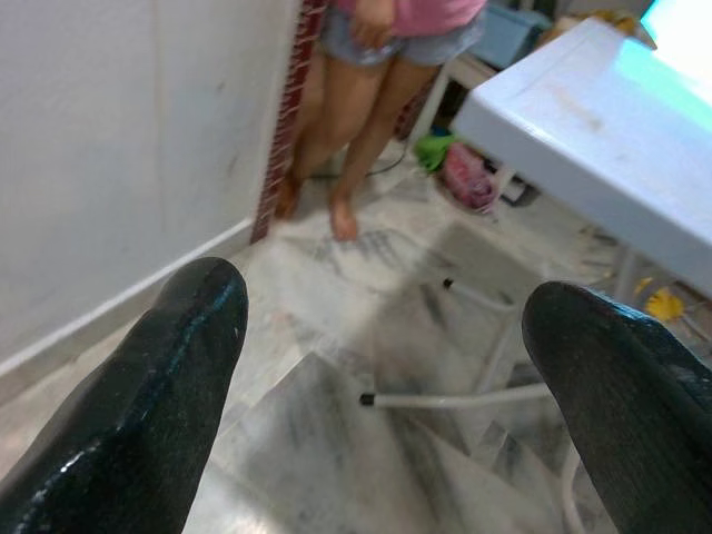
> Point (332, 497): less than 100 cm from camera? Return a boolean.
True
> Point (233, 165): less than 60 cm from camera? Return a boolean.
False
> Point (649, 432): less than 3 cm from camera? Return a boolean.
False
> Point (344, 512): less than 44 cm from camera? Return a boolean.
False
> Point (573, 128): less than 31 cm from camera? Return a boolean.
False
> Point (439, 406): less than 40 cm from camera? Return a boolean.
False
